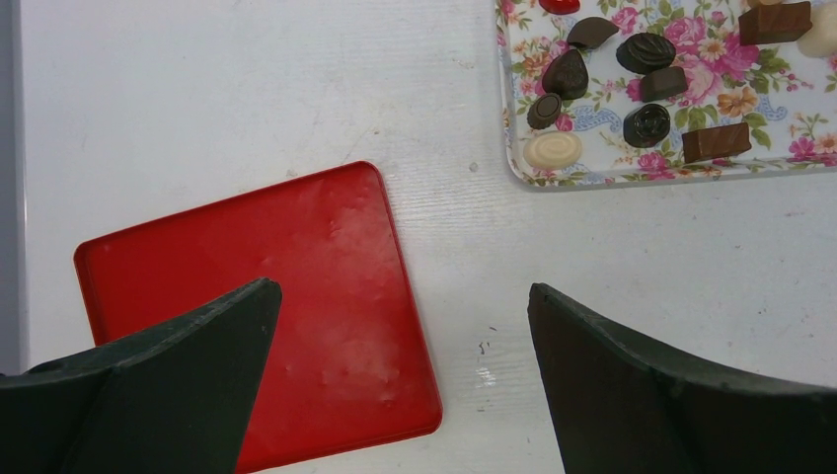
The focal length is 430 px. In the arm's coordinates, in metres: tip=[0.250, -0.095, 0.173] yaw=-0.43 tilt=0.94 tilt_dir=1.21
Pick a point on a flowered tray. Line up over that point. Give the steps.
Flowered tray: pixel (762, 86)
Spot straight below the gripper: (430, 277)
Gap right in the picture ≈ 0.225 m
Gap up in the picture ≈ 0.132 m
Picture right, in the arm's axes = (cos(yaw), sin(yaw)) = (cos(-0.43), sin(-0.43)) = (0.909, -0.417)
Picture up, in the arm's axes = (-sin(yaw), cos(yaw)) = (0.417, 0.909)
Move = gap right × picture right + gap up × picture up = 0.225 × (0.909, -0.417) + 0.132 × (0.417, 0.909) = (0.260, 0.026) m
Target = tip + move = (0.250, -0.095) + (0.260, 0.026) = (0.510, -0.069) m
Distance to move = √(0.260² + 0.026²) = 0.261 m
Already lined up (within 0.02 m)? 0.261 ≥ 0.02, so no
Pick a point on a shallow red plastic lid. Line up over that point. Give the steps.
Shallow red plastic lid: pixel (300, 232)
Spot straight below the gripper: (430, 277)
Gap right in the picture ≈ -0.098 m
Gap up in the picture ≈ 0.032 m
Picture right, in the arm's axes = (cos(yaw), sin(yaw)) = (cos(-0.43), sin(-0.43)) = (0.909, -0.417)
Picture up, in the arm's axes = (-sin(yaw), cos(yaw)) = (0.417, 0.909)
Move = gap right × picture right + gap up × picture up = -0.098 × (0.909, -0.417) + 0.032 × (0.417, 0.909) = (-0.076, 0.070) m
Target = tip + move = (0.250, -0.095) + (-0.076, 0.070) = (0.174, -0.025) m
Distance to move = √((-0.076)² + 0.070²) = 0.103 m
Already lined up (within 0.02 m)? 0.103 ≥ 0.02, so no
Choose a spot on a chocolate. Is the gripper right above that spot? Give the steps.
Chocolate: pixel (719, 142)
Spot straight below the gripper: (430, 277)
Gap right in the picture ≈ 0.190 m
Gap up in the picture ≈ 0.090 m
Picture right, in the arm's axes = (cos(yaw), sin(yaw)) = (cos(-0.43), sin(-0.43)) = (0.909, -0.417)
Picture up, in the arm's axes = (-sin(yaw), cos(yaw)) = (0.417, 0.909)
Move = gap right × picture right + gap up × picture up = 0.190 × (0.909, -0.417) + 0.090 × (0.417, 0.909) = (0.210, 0.003) m
Target = tip + move = (0.250, -0.095) + (0.210, 0.003) = (0.460, -0.092) m
Distance to move = √(0.210² + 0.003²) = 0.210 m
Lined up (within 0.02 m)? 0.210 ≥ 0.02, so no
